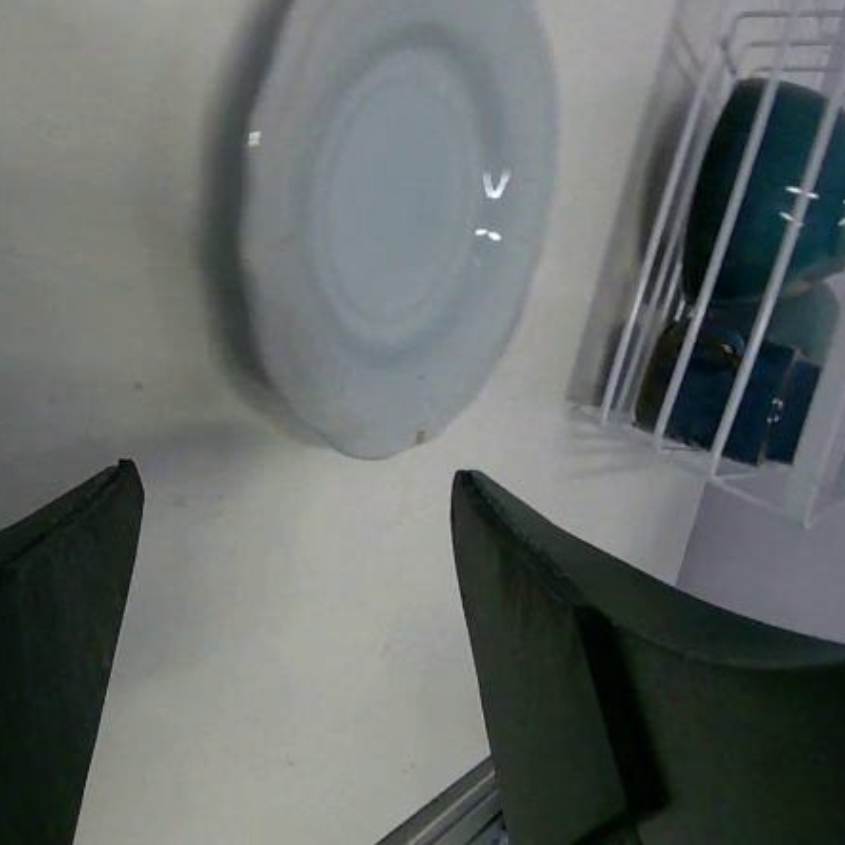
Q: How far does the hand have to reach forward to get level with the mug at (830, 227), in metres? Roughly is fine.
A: About 0.21 metres
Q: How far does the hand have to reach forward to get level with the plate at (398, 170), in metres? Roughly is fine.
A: About 0.12 metres
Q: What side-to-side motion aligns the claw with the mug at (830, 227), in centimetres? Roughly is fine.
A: 25 centimetres right
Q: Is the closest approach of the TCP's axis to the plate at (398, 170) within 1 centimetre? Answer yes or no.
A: No
